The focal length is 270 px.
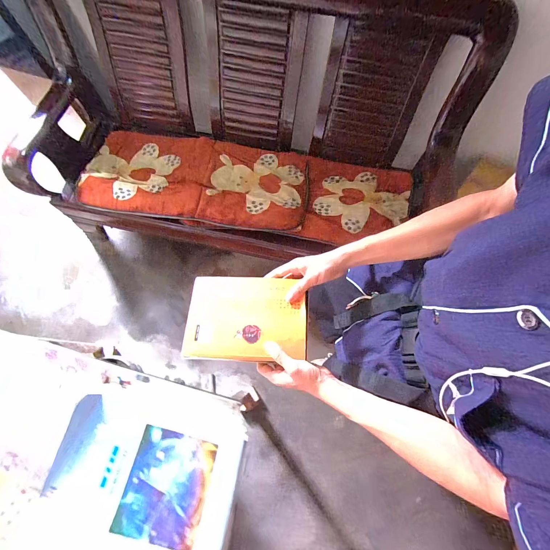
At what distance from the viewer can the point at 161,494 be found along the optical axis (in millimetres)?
422

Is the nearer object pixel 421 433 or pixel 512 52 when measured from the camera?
pixel 421 433

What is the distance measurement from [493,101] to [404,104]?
30.2 cm

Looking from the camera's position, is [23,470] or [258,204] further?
[258,204]

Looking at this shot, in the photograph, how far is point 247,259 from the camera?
141.4 centimetres

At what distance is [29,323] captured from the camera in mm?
1276

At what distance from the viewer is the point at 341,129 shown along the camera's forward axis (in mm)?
1150

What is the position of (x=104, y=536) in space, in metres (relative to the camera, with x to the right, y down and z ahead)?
(-0.247, 0.379, 0.388)

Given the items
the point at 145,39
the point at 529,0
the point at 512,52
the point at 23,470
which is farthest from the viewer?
the point at 145,39

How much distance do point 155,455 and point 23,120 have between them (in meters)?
1.915

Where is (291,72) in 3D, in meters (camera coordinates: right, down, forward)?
(0.064, -0.770, 1.020)

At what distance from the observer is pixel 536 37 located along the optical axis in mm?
860

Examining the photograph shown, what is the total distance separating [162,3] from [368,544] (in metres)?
2.156

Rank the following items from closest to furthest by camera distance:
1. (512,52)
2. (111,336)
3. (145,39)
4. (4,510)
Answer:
(4,510) < (512,52) < (145,39) < (111,336)

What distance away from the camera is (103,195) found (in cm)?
111.6

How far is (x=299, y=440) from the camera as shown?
1.173m

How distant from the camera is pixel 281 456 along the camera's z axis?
1163 mm

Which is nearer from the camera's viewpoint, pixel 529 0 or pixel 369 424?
pixel 369 424

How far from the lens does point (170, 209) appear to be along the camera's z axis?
1.109 metres

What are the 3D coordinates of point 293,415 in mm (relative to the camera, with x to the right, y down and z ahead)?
(81, 620, 1183)

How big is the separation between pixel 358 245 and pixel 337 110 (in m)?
0.862

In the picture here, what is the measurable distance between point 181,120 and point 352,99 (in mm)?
809

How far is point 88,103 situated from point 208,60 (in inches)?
23.34
